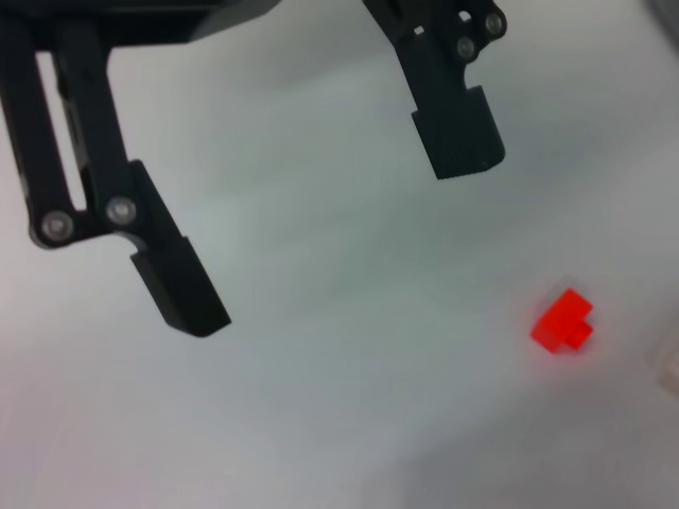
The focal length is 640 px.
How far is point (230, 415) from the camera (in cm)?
21.1
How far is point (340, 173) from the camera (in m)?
0.242
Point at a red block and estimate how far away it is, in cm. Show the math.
Location: (562, 321)
Opposite edges: (545, 349), (588, 300)
Span in the image = sqrt((588 - 545)**2 + (349 - 300)**2) = 65 px
Physical span ~ 2.0 cm
Depth = focal length * physical span / span in the image = 640 * 2.0 / 65 = 19.7 cm
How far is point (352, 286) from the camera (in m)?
0.224
